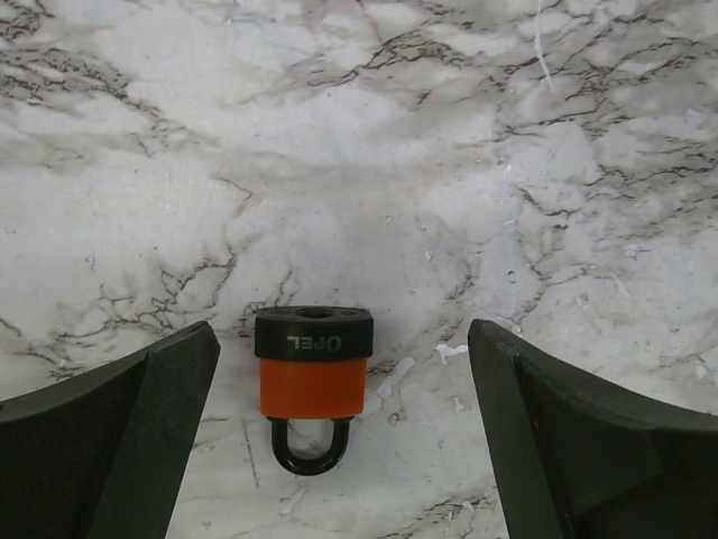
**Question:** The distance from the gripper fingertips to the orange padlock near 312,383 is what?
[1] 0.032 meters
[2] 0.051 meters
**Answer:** 1

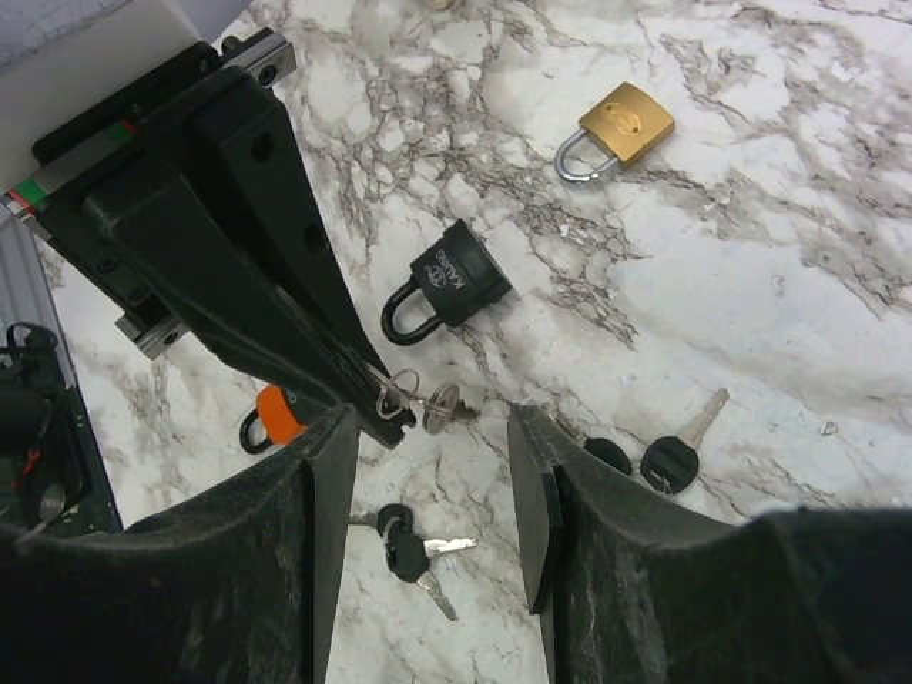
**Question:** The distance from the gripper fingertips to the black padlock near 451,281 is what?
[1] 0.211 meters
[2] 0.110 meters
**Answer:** 1

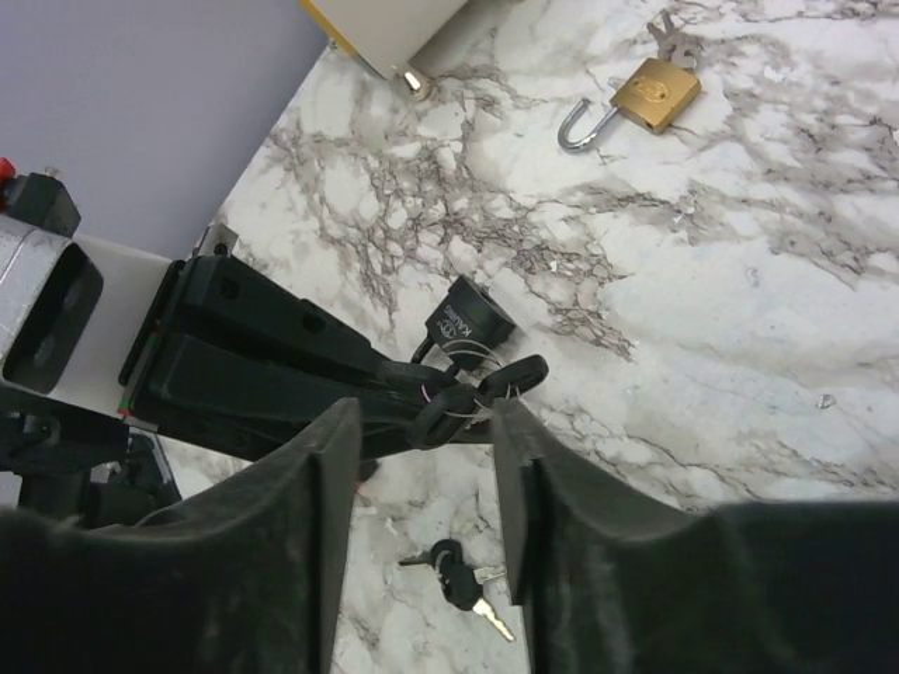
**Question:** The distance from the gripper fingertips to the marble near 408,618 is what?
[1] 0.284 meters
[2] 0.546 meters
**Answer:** 1

